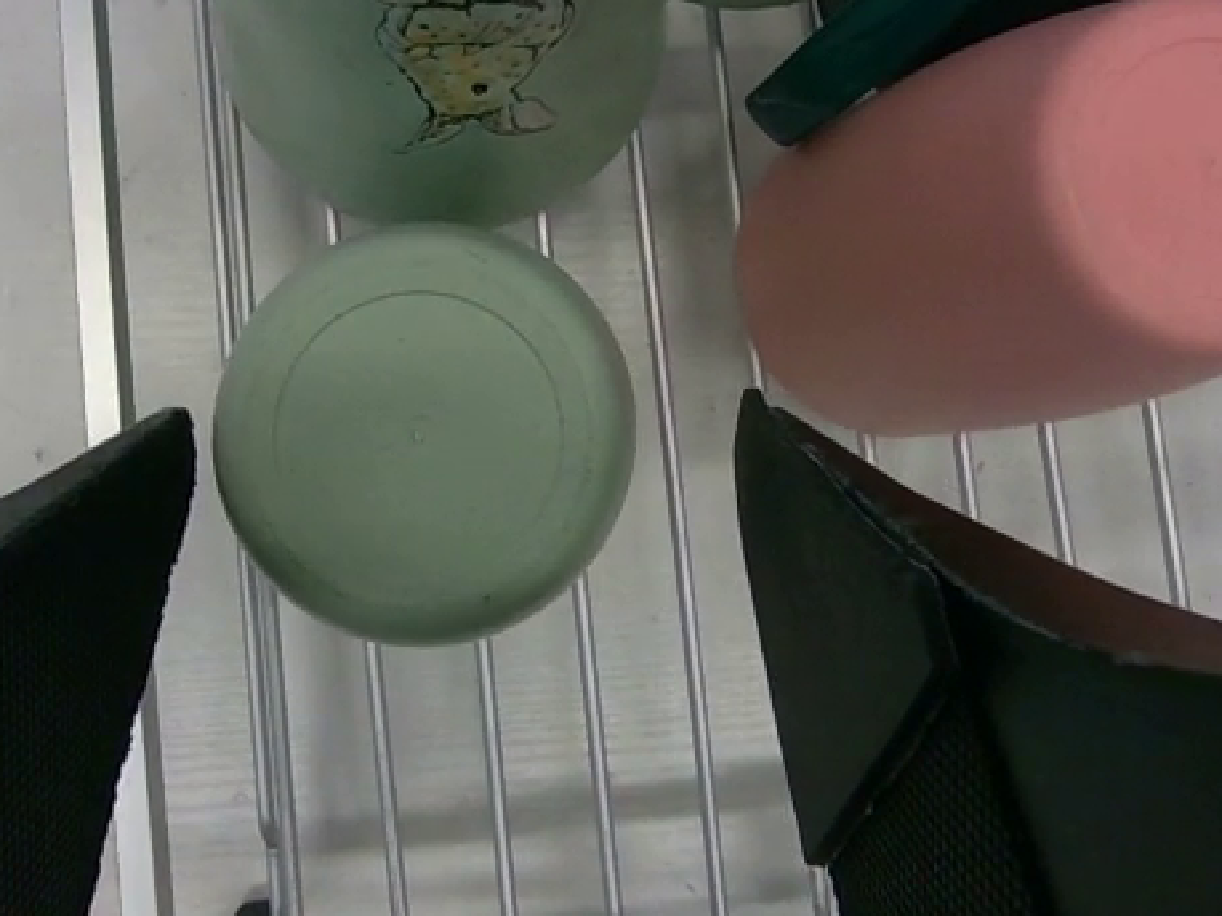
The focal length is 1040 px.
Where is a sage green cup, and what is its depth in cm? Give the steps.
Position in the image: (424, 414)
Opposite edges: (214, 434), (632, 434)
Apparent size = 632 - 214 = 418 px
True size ≈ 5.4 cm
Depth = focal length × true size / apparent size = 1040 × 5.4 / 418 = 13.4 cm
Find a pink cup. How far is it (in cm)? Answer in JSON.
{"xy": [1092, 214], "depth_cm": 14.1}
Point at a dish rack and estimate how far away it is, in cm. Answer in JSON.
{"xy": [600, 816], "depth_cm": 27.4}
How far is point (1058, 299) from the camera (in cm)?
14.8
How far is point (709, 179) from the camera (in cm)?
29.5
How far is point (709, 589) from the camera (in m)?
0.283
